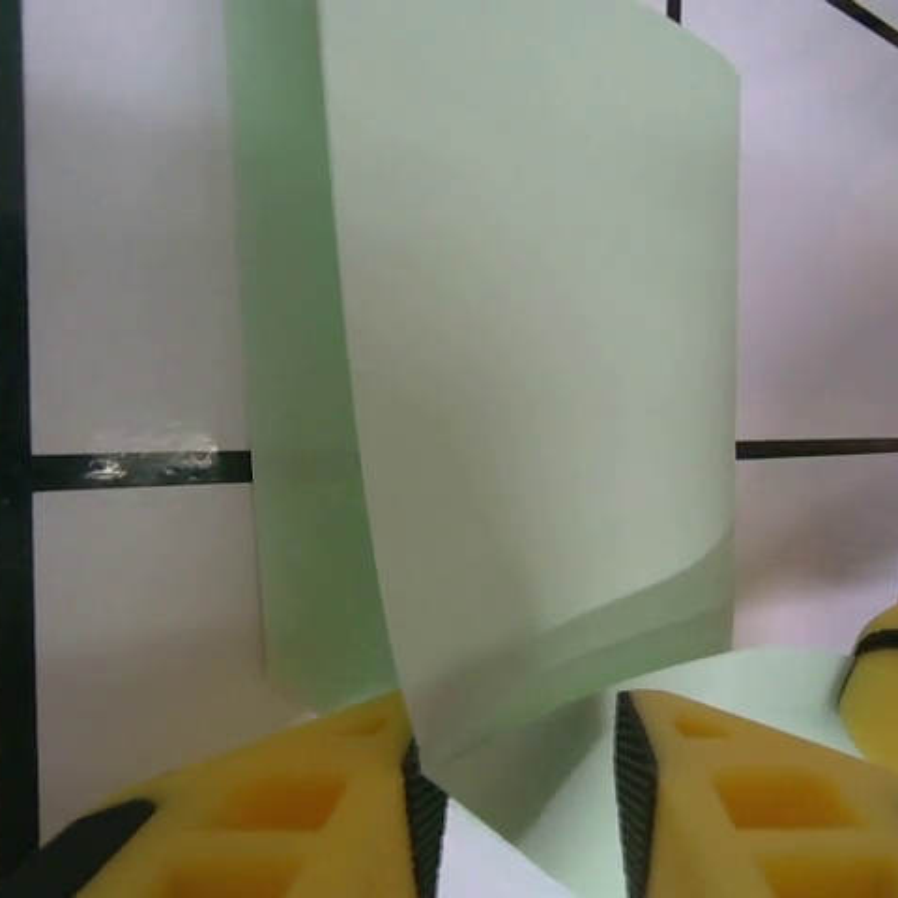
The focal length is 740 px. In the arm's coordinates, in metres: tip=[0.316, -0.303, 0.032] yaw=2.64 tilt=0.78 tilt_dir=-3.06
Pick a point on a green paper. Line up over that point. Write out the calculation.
Green paper: at (324, 618)
Spot straight below the gripper: (529, 721)
Error right in the picture ≈ -0.018 m
Error up in the picture ≈ 0.012 m
Picture right, in the arm's axes = (cos(yaw), sin(yaw)) = (cos(2.64), sin(2.64)) = (-0.877, 0.481)
Picture up, in the arm's axes = (-sin(yaw), cos(yaw)) = (-0.481, -0.877)
Move = error right * picture right + error up * picture up = -0.018 * (-0.877, 0.481) + 0.012 * (-0.481, -0.877) = (0.010, -0.019) m
Target = tip + move = (0.316, -0.303) + (0.010, -0.019) = (0.326, -0.322) m
Distance to move = sqrt(0.010^2 + (-0.019)^2) = 0.021 m
Lined up to begin with (within 0.02 m)? 0.021 >= 0.02, so no
